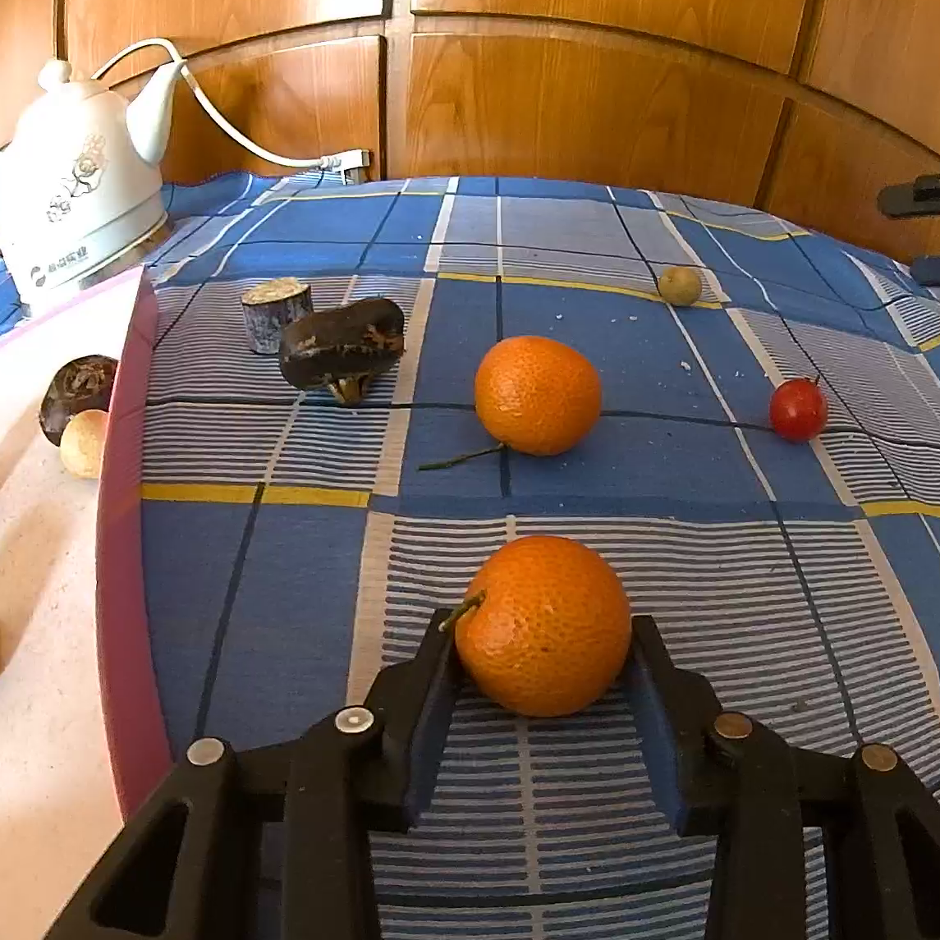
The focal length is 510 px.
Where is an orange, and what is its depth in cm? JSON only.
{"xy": [547, 639], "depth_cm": 9.2}
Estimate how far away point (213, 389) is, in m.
0.171
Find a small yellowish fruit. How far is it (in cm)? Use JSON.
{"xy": [679, 286], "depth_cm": 25.4}
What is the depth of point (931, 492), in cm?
18.8
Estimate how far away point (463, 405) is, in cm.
18.3
